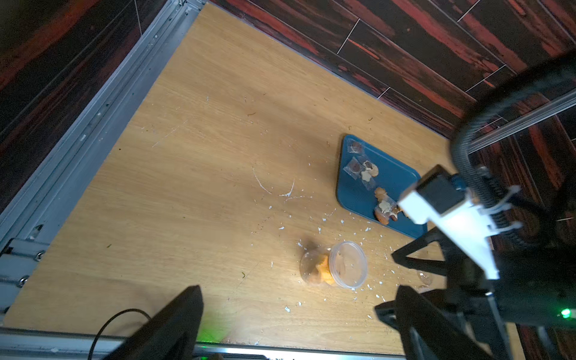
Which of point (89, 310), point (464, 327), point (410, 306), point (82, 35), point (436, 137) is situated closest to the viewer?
point (410, 306)

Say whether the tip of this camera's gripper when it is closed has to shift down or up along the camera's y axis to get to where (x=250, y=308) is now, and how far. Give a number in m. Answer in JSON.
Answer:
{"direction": "down", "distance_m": 0.148}

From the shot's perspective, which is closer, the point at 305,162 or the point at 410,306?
the point at 410,306

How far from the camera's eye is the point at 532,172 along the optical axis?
0.691 meters

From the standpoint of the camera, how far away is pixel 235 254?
0.357 metres

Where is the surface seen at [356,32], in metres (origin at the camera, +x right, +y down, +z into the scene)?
(0.173, -0.396, 0.570)

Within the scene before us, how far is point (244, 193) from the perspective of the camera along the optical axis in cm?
40.4

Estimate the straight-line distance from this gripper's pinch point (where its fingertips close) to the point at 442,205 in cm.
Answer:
15.6

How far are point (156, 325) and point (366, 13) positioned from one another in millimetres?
693

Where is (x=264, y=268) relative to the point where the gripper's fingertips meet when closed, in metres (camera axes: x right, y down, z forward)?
(-0.056, 0.098, 0.274)

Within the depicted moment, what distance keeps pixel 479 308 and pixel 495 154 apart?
36.46 inches

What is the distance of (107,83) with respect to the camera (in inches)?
15.47

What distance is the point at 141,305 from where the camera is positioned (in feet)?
0.929

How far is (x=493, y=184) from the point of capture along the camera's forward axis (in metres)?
0.167

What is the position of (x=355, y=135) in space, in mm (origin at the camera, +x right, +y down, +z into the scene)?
(183, -133, 609)

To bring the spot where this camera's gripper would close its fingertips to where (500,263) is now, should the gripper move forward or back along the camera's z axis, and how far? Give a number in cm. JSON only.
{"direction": "forward", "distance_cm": 8.2}

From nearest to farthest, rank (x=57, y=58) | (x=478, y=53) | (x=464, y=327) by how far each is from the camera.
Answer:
(x=464, y=327) → (x=57, y=58) → (x=478, y=53)

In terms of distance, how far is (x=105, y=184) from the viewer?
316 mm

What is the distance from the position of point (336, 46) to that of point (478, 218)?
23.76 inches

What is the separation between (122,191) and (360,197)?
19.28 inches

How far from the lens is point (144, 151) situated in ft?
1.167

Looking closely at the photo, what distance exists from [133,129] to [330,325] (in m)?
0.496

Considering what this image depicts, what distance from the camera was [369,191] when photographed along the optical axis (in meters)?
0.544

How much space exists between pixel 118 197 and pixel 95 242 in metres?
0.065

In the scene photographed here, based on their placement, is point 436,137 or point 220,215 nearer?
point 220,215

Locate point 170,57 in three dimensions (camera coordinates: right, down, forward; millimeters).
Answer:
(-277, -260, 447)

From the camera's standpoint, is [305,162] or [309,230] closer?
[309,230]
